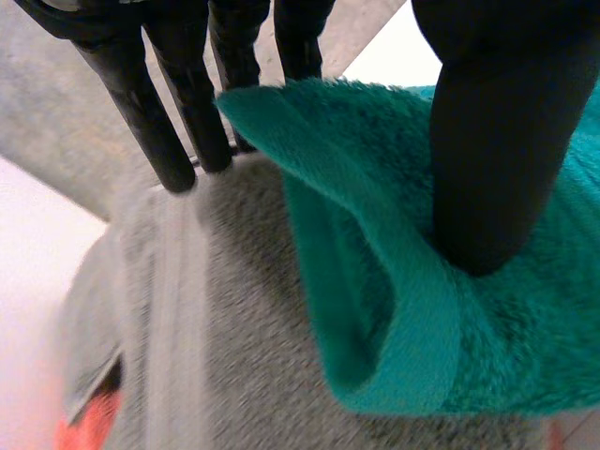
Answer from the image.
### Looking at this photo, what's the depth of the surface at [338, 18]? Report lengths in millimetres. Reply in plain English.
The z-distance from the camera to the surface at [338, 18] is 575 millimetres.

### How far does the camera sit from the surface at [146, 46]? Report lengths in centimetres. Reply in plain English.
The surface at [146, 46] lies at roughly 50.5 centimetres from the camera.

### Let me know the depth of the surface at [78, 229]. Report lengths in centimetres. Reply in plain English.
In this image, the depth of the surface at [78, 229] is roughly 50.9 centimetres.

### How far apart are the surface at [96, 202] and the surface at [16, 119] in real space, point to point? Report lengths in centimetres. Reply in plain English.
The real-world distance between the surface at [96, 202] and the surface at [16, 119] is approximately 14.6 centimetres.

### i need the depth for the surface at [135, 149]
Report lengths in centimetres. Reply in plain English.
The surface at [135, 149] appears at a camera distance of 55.2 centimetres.

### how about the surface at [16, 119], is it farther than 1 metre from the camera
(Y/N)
N

